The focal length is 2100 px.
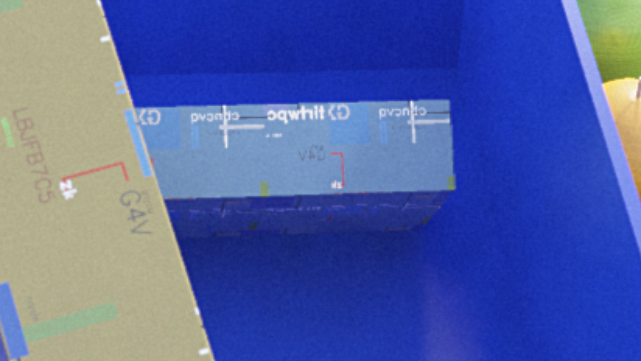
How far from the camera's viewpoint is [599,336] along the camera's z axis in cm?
76.2

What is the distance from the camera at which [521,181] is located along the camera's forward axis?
0.894m

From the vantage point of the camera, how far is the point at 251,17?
3.324 ft

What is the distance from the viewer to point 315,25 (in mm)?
1020

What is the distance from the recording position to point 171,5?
3.293ft

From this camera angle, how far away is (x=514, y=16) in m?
0.900

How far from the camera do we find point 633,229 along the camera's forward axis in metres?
0.709
